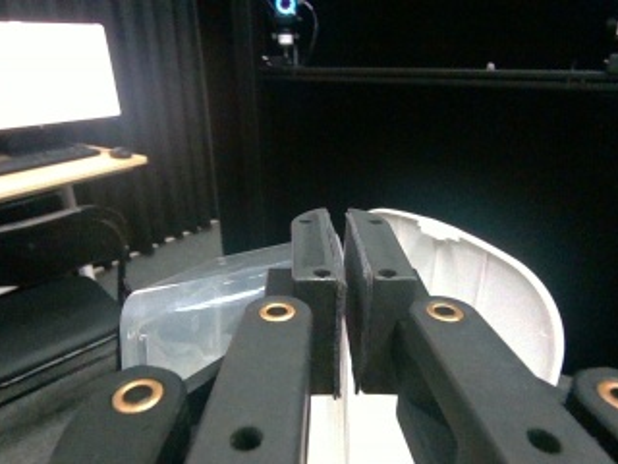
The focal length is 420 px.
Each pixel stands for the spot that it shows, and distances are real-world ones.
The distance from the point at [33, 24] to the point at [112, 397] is 67.3 inches.
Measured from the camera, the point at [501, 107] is 39.5 inches away.
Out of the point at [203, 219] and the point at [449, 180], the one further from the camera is the point at [203, 219].
